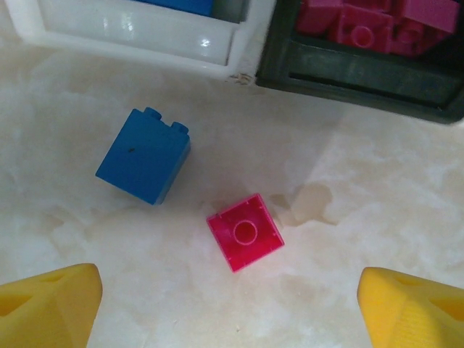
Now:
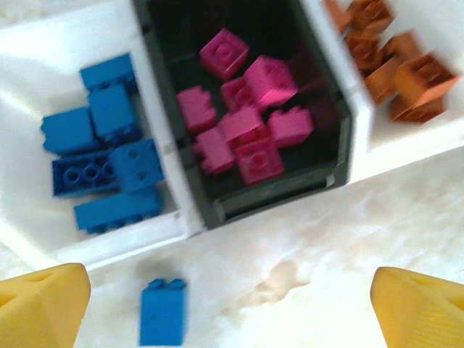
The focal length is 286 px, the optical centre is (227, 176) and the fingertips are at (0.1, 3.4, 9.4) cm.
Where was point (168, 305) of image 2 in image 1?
[157, 149]
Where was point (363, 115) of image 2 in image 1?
out of view
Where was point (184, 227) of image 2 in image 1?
[236, 52]
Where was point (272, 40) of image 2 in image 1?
out of view
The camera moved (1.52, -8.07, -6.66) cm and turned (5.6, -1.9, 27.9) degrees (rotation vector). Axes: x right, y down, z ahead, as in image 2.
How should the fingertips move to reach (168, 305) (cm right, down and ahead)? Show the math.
Same point in image 1: (157, 149)
Lens distortion: small
Without the rotation = (157, 149) rotated by (-5.6, 1.9, -27.9) degrees = (169, 209)
Parallax in y = 209 − 305 = -96 px
Pixels from centre = 209 − 176 = 33 px
Depth = (focal length × move down − pixels from centre × move ahead) ÷ parallax = (286 × (-8.07) − 33 × (-6.66)) ÷ (-96) = (-2308.02 − (-219.78)) ÷ (-96) = -2088.24 ÷ (-96) = 21.8 cm
Right of the camera = (x − centre x) × depth ÷ focal length = (168 − 227) × 21.8 ÷ 286 = -4.5 cm
Down from the camera = (y − centre y) × depth ÷ focal length = (305 − 176) × 21.8 ÷ 286 = 9.8 cm
From the fingertips = (right, down, depth) − fingertips = (-4.5, 9.8, 21.8) − (0.1, 3.4, 9.4) = (-4.6, 6.4, 12.4) cm
Would the fingertips close on that exact spot? no
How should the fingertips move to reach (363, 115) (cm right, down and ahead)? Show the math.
Same point in image 1: out of view, so can't triangulate
Depth by eye ≈ 19.1 cm
Right of the camera = (x − centre x) × depth ÷ focal length = (363 − 227) × 19.1 ÷ 286 = 9.1 cm
Down from the camera = (y − centre y) × depth ÷ focal length = (115 − 176) × 19.1 ÷ 286 = -4.1 cm
From the fingertips = (right, down, depth) − fingertips = (9.1, -4.1, 19.1) − (0.1, 3.4, 9.4) = (9.0, -7.5, 9.7) cm
Would the fingertips close on that exact spot? no
